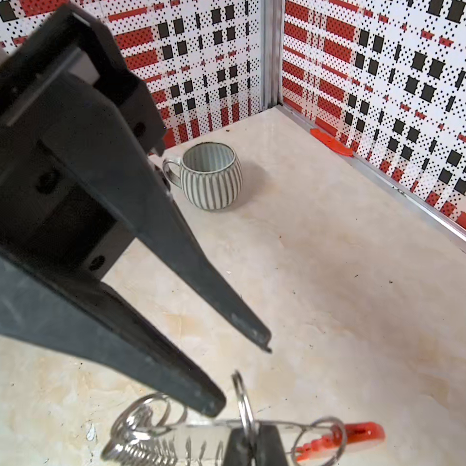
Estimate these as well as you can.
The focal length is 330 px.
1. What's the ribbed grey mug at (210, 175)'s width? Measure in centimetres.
I'd say 10.1 centimetres.
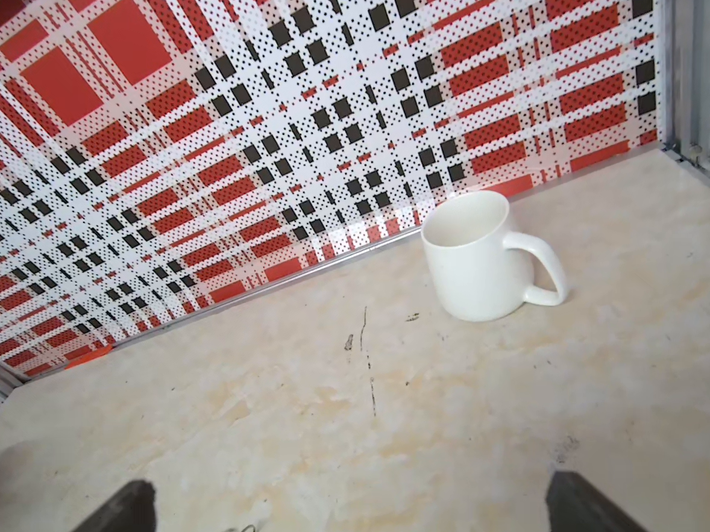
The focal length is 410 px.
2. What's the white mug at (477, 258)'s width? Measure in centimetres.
I'd say 9.7 centimetres.
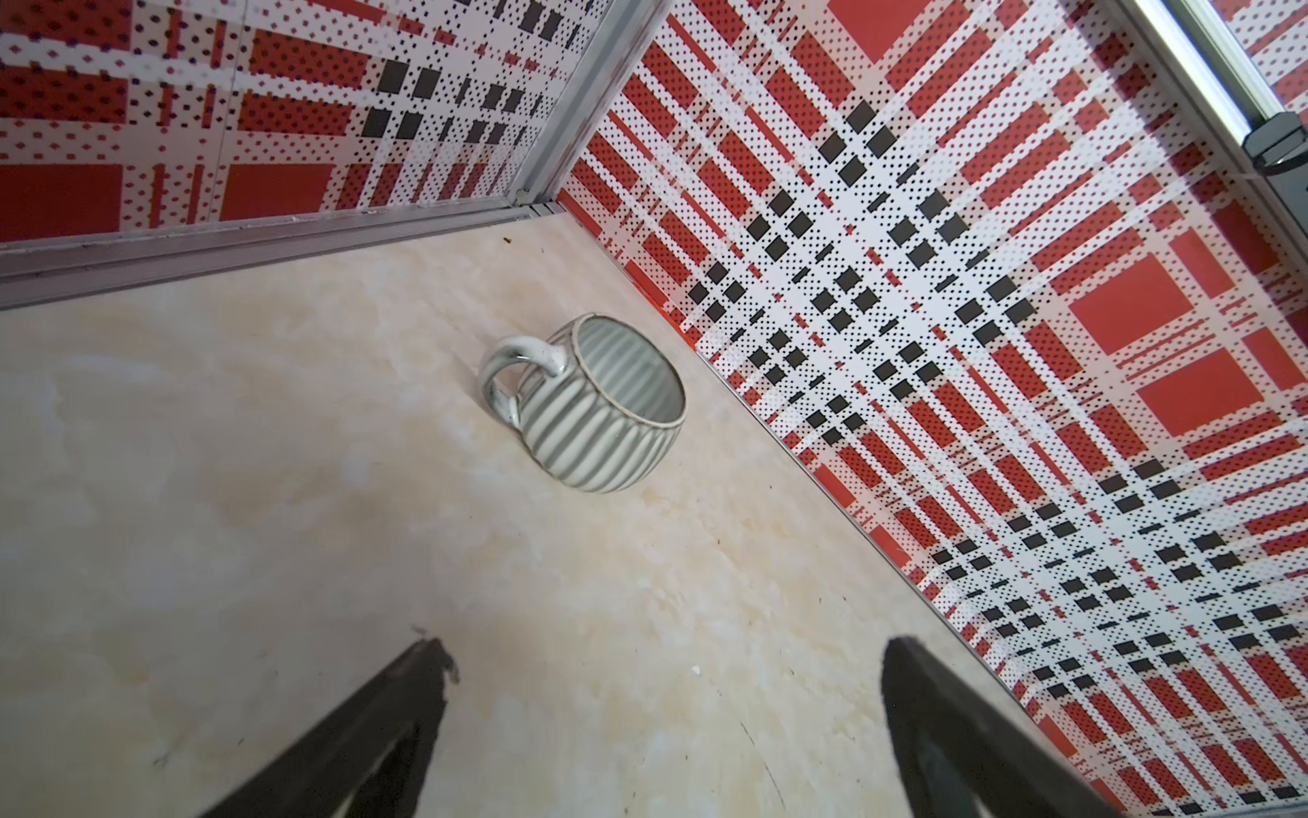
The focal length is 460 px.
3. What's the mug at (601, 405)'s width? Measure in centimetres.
I'd say 9.9 centimetres.
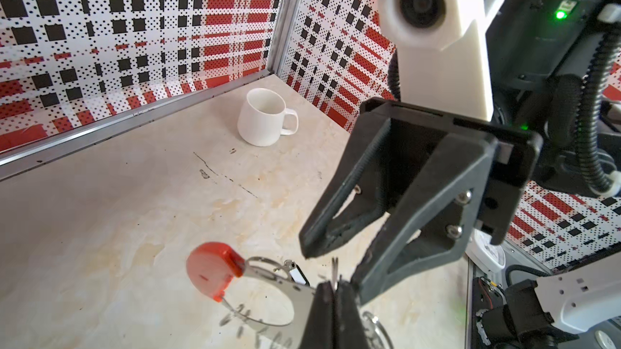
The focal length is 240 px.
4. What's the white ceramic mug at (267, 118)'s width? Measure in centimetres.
I'd say 13.6 centimetres.
